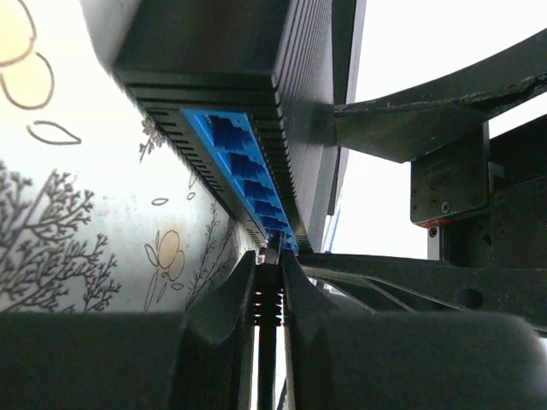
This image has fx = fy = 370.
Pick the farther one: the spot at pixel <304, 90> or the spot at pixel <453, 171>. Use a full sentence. Depth comparison of the spot at pixel <304, 90> and the spot at pixel <453, 171>: the farther is the spot at pixel <453, 171>.
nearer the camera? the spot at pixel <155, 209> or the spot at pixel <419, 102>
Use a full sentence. In this photo, of the spot at pixel <155, 209> and the spot at pixel <419, 102>, the one closer to the camera is the spot at pixel <155, 209>.
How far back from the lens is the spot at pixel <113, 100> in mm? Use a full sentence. Measured from the camera, the spot at pixel <113, 100> is 66 mm away.
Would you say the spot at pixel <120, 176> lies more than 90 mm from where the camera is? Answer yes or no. No
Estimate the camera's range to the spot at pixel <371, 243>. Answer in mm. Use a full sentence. From the viewpoint of this photo, the spot at pixel <371, 243> is 808 mm away.
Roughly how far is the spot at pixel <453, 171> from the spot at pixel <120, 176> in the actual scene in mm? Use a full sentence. The 3D distance between the spot at pixel <453, 171> and the spot at pixel <120, 176> comes to 168 mm.
